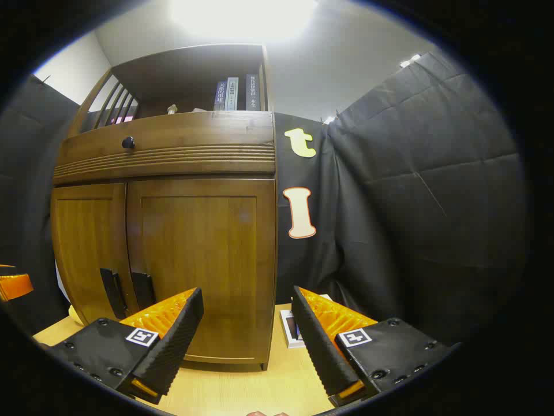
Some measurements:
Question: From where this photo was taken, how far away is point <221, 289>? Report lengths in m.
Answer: 0.30 m or so.

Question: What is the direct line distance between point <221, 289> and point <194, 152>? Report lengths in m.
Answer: Around 0.29 m, point to point.

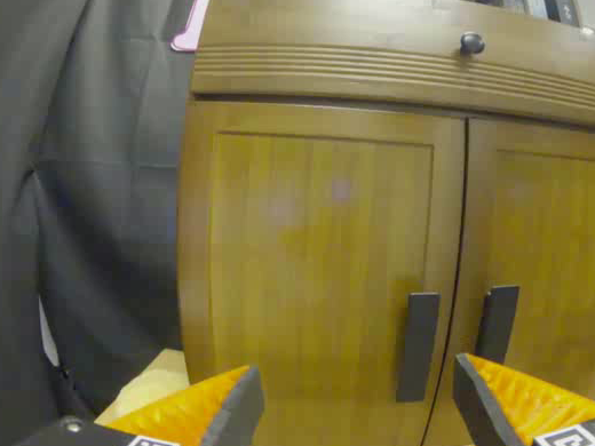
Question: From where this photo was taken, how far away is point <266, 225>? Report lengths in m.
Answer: 0.38 m or so.

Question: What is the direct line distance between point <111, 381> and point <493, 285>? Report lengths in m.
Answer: Around 1.08 m, point to point.

